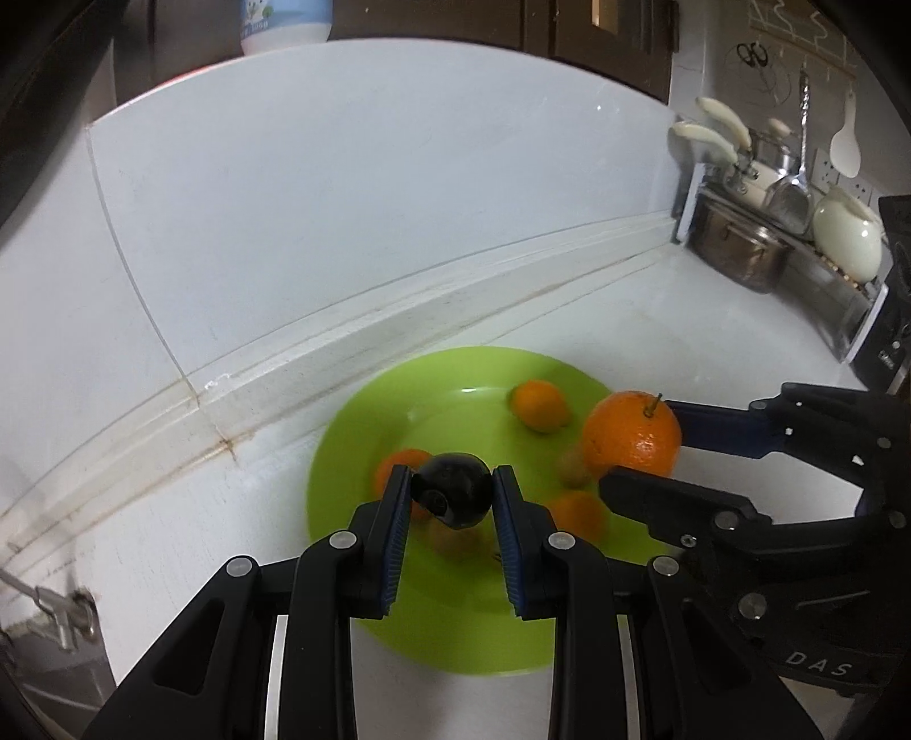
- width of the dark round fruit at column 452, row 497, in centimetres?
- approx. 2.6 cm
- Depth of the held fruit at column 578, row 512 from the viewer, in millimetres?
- approx. 159 mm
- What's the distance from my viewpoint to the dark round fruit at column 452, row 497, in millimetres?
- approx. 105 mm
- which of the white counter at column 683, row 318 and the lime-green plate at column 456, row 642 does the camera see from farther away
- the white counter
